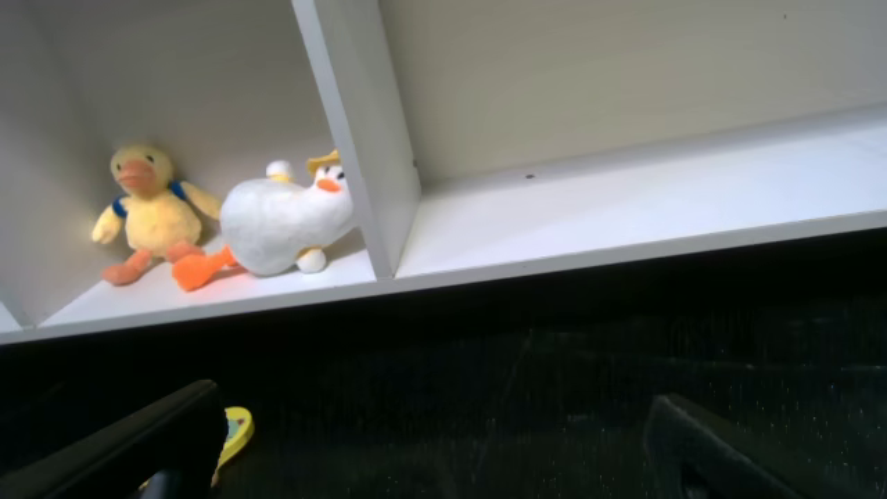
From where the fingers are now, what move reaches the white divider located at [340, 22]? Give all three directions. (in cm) left 6.8, up 6.7, forward 24.3
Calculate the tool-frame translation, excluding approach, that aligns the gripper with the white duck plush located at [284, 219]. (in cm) left 12.0, down 6.3
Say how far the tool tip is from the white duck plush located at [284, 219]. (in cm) 26.8
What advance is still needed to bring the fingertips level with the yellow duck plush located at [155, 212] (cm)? 31.4
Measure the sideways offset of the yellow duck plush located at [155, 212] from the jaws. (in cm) left 27.5
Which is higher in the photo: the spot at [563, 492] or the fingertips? the fingertips
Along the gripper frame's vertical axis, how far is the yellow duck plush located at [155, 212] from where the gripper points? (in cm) down 9.4
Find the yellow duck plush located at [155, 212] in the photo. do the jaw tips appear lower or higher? lower
